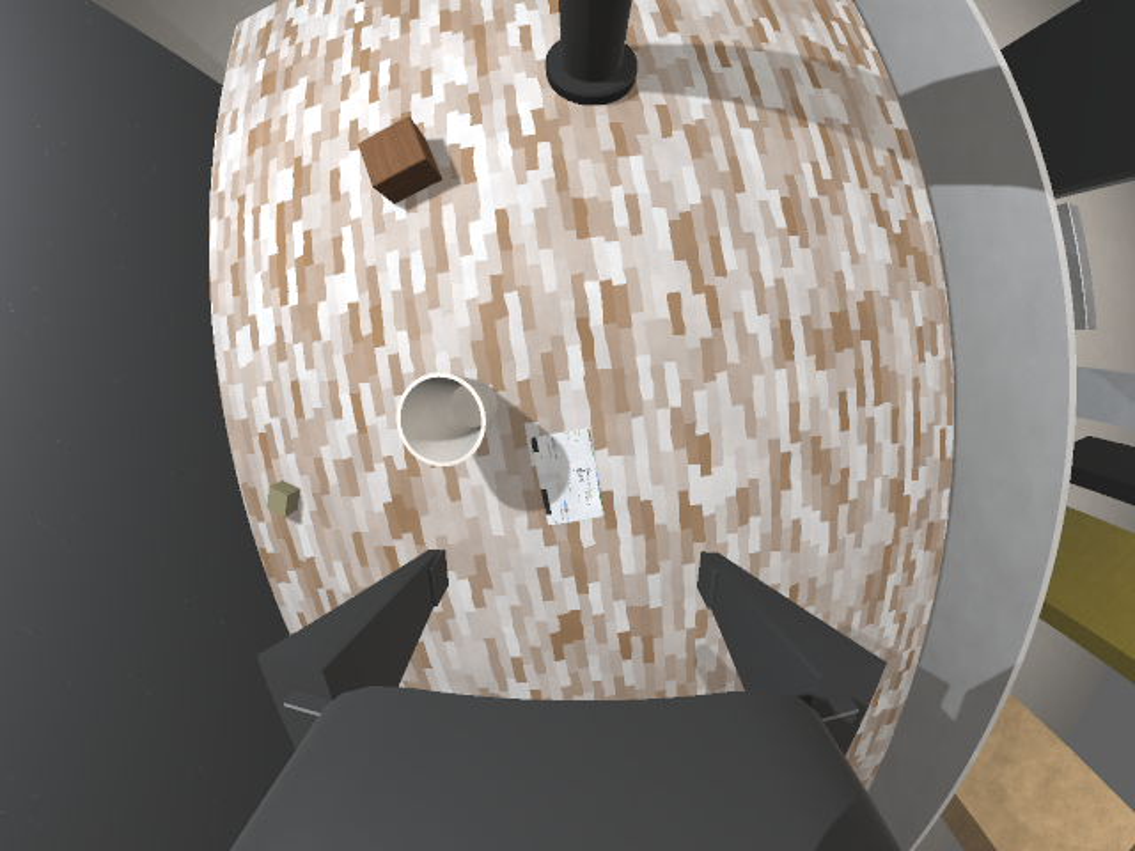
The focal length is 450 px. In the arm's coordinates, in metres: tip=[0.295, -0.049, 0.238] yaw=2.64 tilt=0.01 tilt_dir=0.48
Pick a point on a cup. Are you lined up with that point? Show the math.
Cup: at (446, 417)
Going straight down, the gripper lands at: (575, 449)
Error right in the picture ≈ -0.114 m
Error up in the picture ≈ 0.031 m
Picture right, in the arm's axes = (cos(yaw), sin(yaw)) = (cos(2.64), sin(2.64)) = (-0.877, 0.481)
Picture up, in the arm's axes = (-sin(yaw), cos(yaw)) = (-0.481, -0.877)
Move = error right * picture right + error up * picture up = -0.114 * (-0.877, 0.481) + 0.031 * (-0.481, -0.877) = (0.085, -0.082) m
Goal = tip + move = (0.295, -0.049) + (0.085, -0.082) = (0.380, -0.131) m
Distance to move = sqrt(0.085^2 + (-0.082)^2) = 0.118 m
Lined up (within 0.02 m)? 0.118 >= 0.02, so no
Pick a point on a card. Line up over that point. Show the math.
Card: at (568, 476)
Going straight down, the gripper lands at: (575, 449)
Error right in the picture ≈ -0.007 m
Error up in the picture ≈ -0.025 m
Picture right, in the arm's axes = (cos(yaw), sin(yaw)) = (cos(2.64), sin(2.64)) = (-0.877, 0.481)
Picture up, in the arm's axes = (-sin(yaw), cos(yaw)) = (-0.481, -0.877)
Move = error right * picture right + error up * picture up = -0.007 * (-0.877, 0.481) + (-0.025) * (-0.481, -0.877) = (0.018, 0.019) m
Goal = tip + move = (0.295, -0.049) + (0.018, 0.019) = (0.313, -0.030) m
Distance to move = sqrt(0.018^2 + 0.019^2) = 0.026 m
Lined up already (within 0.02 m)? 0.026 >= 0.02, so no
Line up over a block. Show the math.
Block: at (399, 160)
Going straight down, the gripper lands at: (575, 449)
Error right in the picture ≈ -0.150 m
Error up in the picture ≈ 0.259 m
Picture right, in the arm's axes = (cos(yaw), sin(yaw)) = (cos(2.64), sin(2.64)) = (-0.877, 0.481)
Picture up, in the arm's axes = (-sin(yaw), cos(yaw)) = (-0.481, -0.877)
Move = error right * picture right + error up * picture up = -0.150 * (-0.877, 0.481) + 0.259 * (-0.481, -0.877) = (0.007, -0.299) m
Goal = tip + move = (0.295, -0.049) + (0.007, -0.299) = (0.302, -0.348) m
Distance to move = sqrt(0.007^2 + (-0.299)^2) = 0.299 m
Lined up already (within 0.02 m)? 0.299 >= 0.02, so no
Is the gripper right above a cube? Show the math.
Cube: at (282, 499)
Going straight down, the gripper lands at: (575, 449)
Error right in the picture ≈ -0.302 m
Error up in the picture ≈ -0.053 m
Picture right, in the arm's axes = (cos(yaw), sin(yaw)) = (cos(2.64), sin(2.64)) = (-0.877, 0.481)
Picture up, in the arm's axes = (-sin(yaw), cos(yaw)) = (-0.481, -0.877)
Move = error right * picture right + error up * picture up = -0.302 * (-0.877, 0.481) + (-0.053) * (-0.481, -0.877) = (0.290, -0.099) m
Goal = tip + move = (0.295, -0.049) + (0.290, -0.099) = (0.585, -0.148) m
Distance to move = sqrt(0.290^2 + (-0.099)^2) = 0.306 m
Lined up (within 0.02 m)? 0.306 >= 0.02, so no
